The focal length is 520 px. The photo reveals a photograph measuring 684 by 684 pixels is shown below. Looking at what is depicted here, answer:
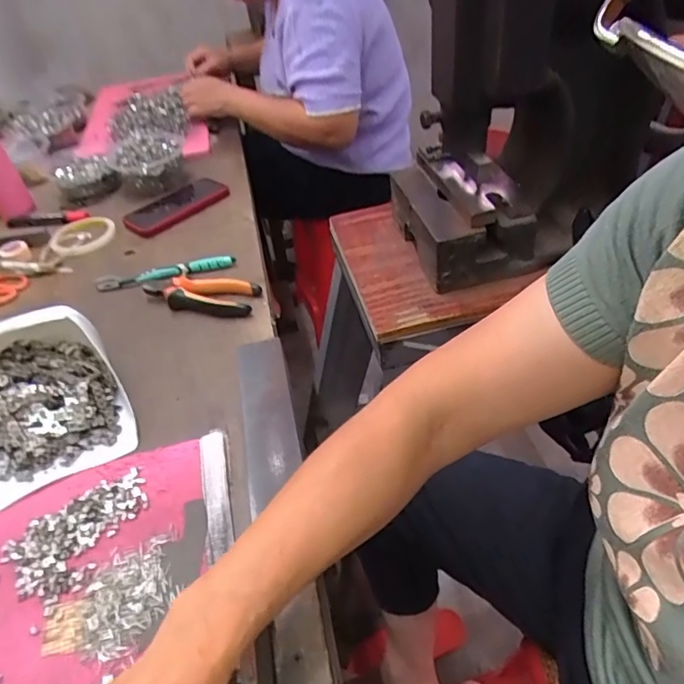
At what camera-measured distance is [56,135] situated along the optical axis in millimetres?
1089

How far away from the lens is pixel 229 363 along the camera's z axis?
567mm

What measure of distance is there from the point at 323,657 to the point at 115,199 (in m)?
0.828

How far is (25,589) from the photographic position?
15.77 inches

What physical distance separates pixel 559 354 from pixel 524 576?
31.1 centimetres

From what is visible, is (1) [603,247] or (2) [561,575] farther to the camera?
(2) [561,575]

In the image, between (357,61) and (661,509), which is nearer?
(661,509)

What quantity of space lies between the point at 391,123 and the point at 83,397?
0.905 meters

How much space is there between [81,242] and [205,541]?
23.36 inches

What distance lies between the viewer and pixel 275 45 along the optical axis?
1.065m

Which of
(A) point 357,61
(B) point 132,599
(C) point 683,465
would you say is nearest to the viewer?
(C) point 683,465

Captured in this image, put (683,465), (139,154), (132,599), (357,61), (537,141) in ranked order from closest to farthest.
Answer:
(683,465)
(132,599)
(537,141)
(139,154)
(357,61)

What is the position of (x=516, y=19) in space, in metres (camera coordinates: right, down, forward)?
(0.171, -0.317, 0.515)

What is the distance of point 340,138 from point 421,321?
1.971ft

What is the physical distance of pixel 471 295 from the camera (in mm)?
667

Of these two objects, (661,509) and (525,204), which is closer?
(661,509)

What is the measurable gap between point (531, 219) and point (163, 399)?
0.479 metres

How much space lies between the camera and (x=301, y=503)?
0.339 metres

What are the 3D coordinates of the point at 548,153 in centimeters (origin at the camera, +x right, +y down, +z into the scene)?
(24.1, -22.0, 61.4)

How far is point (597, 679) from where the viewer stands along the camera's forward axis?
395mm

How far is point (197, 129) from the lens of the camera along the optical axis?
111.9 cm

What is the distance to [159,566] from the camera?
1.318ft

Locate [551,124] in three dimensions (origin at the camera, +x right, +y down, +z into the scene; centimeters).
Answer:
(23.7, -24.6, 59.2)
